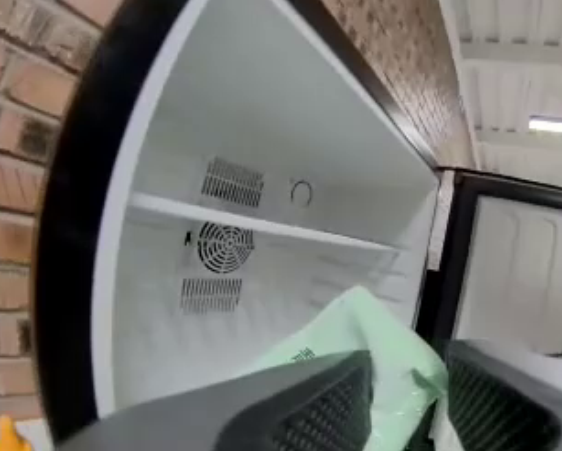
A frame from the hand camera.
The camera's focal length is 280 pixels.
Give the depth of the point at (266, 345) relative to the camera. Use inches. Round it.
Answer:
Around 18 in
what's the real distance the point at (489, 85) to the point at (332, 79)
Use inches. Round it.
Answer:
Around 115 in
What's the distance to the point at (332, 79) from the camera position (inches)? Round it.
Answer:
Around 7 in
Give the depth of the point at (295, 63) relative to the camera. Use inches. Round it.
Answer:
Around 7 in
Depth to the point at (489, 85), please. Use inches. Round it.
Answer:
Around 78 in
